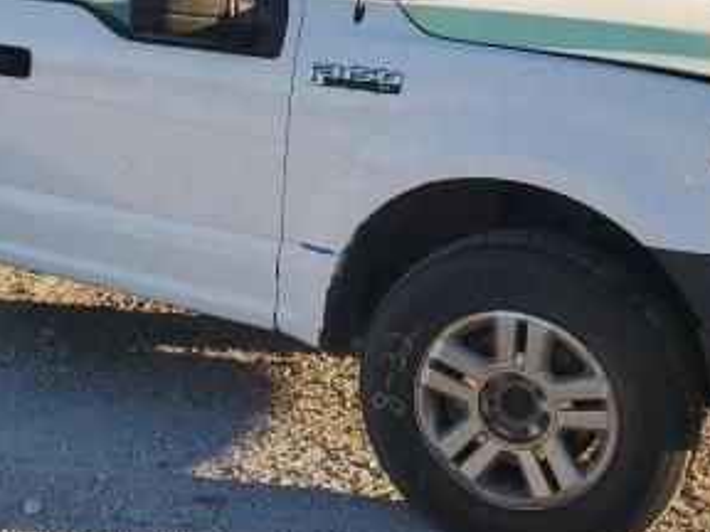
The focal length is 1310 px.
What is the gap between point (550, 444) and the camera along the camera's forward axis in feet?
11.0

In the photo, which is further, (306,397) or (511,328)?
(306,397)

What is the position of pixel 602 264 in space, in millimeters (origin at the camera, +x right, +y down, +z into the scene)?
(604, -6, 3260)

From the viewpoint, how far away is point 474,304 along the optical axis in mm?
3361

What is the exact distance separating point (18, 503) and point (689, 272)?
6.31 ft

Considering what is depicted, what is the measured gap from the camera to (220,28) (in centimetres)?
364

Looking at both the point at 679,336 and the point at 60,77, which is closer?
the point at 679,336

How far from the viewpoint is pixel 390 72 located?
3.42 meters

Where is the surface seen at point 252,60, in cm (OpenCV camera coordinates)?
(-29, -58, 364)

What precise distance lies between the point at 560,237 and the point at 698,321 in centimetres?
40

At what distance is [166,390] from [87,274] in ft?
2.13

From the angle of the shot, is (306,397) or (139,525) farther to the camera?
(306,397)

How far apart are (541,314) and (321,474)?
1.02 metres

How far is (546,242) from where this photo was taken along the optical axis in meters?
3.33

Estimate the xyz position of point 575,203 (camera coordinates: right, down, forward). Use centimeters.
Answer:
(56, -16, 337)

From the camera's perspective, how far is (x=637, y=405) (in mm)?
3208

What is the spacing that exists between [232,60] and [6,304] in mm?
2340

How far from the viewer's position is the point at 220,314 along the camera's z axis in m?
3.93

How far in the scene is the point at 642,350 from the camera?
3.18 meters

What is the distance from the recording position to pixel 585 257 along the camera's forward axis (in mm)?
3269

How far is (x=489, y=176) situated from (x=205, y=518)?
1232mm
